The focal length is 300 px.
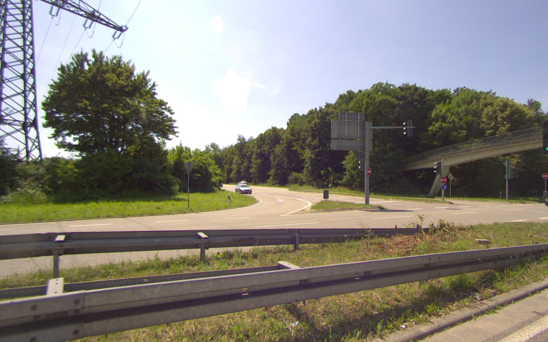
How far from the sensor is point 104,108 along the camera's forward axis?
82.2 ft

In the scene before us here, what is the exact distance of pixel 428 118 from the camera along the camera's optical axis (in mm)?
50935

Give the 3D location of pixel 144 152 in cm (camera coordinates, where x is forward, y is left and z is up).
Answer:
(2754, 1191, 158)

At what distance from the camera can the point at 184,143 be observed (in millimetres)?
36320

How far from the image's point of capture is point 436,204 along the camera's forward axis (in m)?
22.2

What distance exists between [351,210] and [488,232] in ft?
29.2

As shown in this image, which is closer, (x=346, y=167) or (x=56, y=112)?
(x=56, y=112)

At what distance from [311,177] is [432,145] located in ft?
95.3

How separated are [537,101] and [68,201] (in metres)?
76.4

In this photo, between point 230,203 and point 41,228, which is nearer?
point 41,228

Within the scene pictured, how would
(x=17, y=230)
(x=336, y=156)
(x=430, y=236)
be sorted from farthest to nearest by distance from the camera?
(x=336, y=156) > (x=17, y=230) > (x=430, y=236)

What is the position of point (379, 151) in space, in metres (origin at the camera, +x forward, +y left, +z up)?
(49.75, -17.39, 3.18)

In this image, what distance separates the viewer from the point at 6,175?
18.3 meters

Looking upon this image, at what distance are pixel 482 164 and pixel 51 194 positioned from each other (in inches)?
2020

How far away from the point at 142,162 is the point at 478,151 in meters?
38.5

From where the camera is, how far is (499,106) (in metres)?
49.2

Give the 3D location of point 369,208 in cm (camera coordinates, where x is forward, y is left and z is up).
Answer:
(1843, -584, -221)

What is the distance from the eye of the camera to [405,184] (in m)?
47.4

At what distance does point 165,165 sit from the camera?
1006 inches

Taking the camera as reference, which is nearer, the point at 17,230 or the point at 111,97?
the point at 17,230

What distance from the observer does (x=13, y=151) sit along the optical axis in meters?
20.2

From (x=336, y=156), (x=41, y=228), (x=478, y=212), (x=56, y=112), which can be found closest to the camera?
(x=41, y=228)

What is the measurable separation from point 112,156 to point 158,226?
41.4ft
